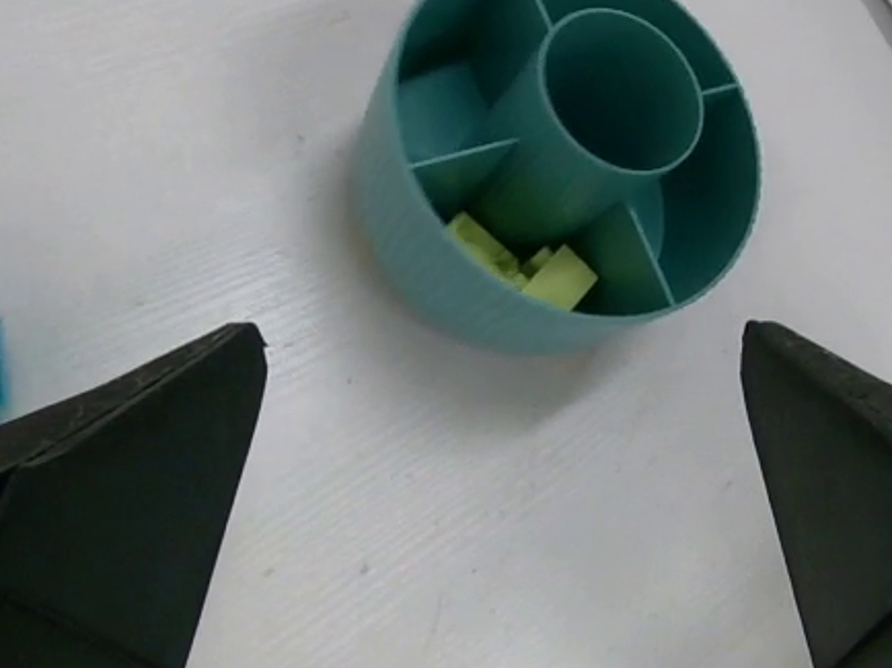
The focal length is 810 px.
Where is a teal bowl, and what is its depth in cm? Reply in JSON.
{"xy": [555, 132], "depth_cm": 25.6}
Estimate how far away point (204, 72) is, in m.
0.337
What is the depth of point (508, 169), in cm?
28.6
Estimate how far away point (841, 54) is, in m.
0.499
